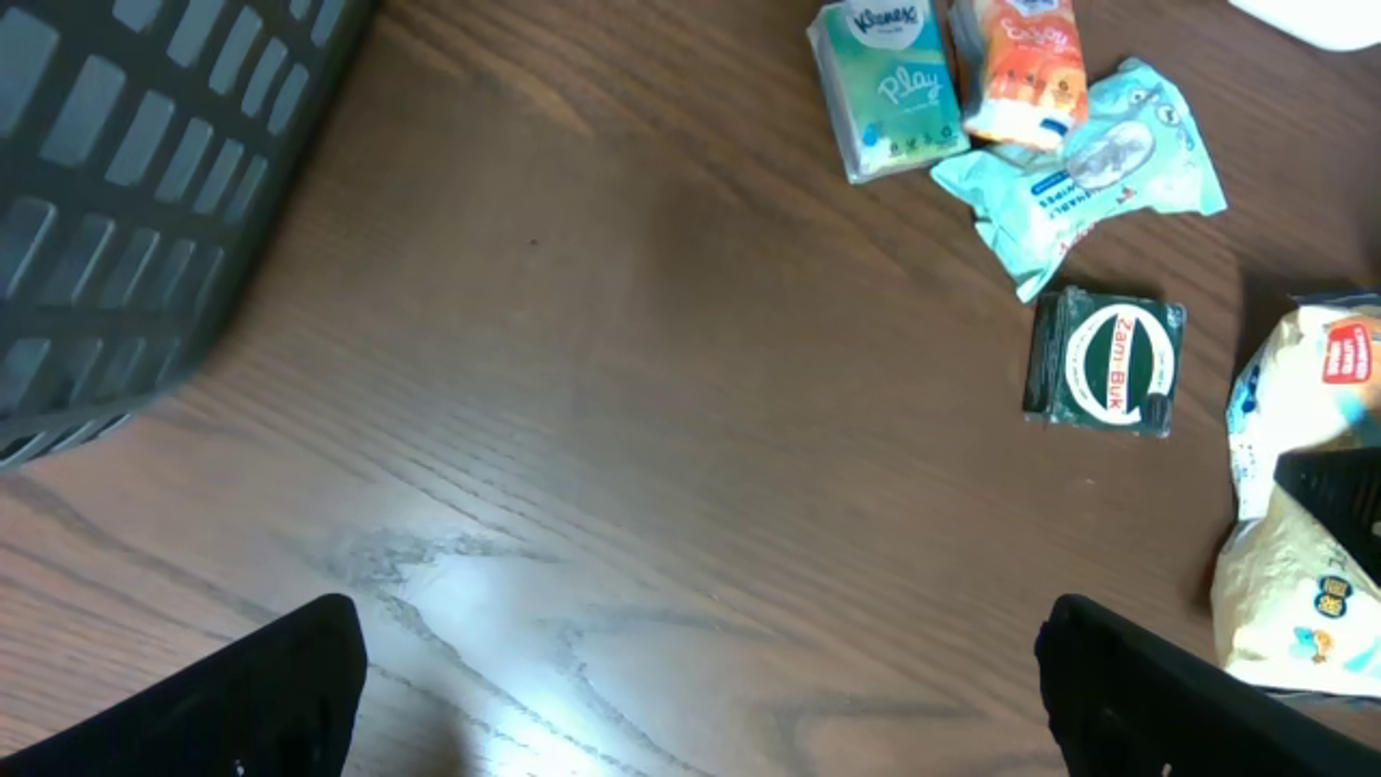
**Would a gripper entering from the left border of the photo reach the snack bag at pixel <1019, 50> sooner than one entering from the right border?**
no

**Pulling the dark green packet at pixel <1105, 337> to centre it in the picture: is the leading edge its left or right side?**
left

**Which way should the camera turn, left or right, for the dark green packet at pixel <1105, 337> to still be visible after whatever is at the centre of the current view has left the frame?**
right

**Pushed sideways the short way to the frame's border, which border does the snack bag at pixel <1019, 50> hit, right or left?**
right

